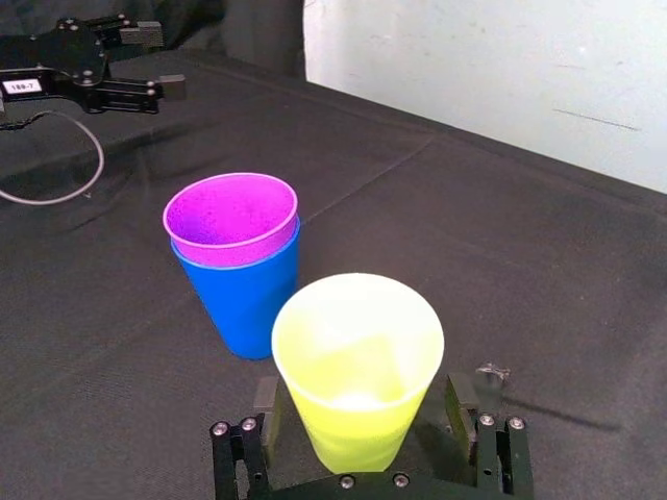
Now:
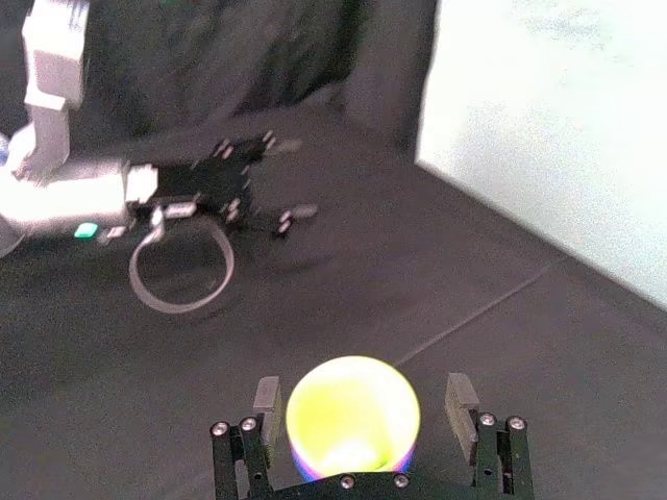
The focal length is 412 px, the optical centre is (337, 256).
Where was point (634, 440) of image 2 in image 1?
[522, 243]
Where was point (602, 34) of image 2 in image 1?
out of view
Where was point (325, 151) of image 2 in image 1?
[207, 81]
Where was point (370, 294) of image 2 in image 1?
hidden
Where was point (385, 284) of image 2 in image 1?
[278, 171]
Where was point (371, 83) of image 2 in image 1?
[249, 23]
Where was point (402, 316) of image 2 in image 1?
[298, 191]
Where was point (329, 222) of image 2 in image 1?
[216, 133]
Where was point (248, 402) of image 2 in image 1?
[138, 285]
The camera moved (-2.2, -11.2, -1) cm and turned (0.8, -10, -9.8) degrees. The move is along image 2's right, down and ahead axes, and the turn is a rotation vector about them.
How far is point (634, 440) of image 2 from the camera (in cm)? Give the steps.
In image 1: (522, 243)
Lens distortion: small
Without the rotation = (522, 243) rotated by (-0.8, 10, 9.8) degrees = (615, 289)
Shift in y = 289 − 440 = -151 px
Pixels from centre = 289 − 256 = 33 px
Depth = (focal length × move down − pixels from centre × move ahead) / shift = (412 × (-11.2) − 33 × (-1)) / (-151) = (-4614.4 − (-33)) / (-151) = -4581.4 / (-151) = 30.3 cm
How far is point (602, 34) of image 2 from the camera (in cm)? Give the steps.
In image 1: out of view, so can't triangulate
Depth by eye ≈ 59.5 cm
